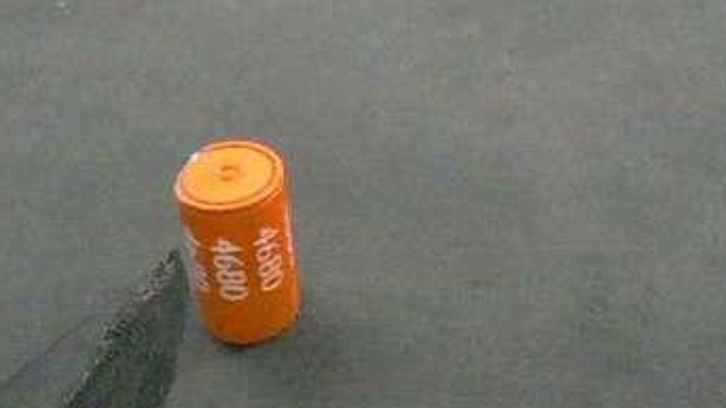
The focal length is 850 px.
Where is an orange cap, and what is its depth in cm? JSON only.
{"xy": [236, 242], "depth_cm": 34.2}
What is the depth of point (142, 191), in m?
0.472
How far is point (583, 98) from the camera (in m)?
0.571
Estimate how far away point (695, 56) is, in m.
0.630
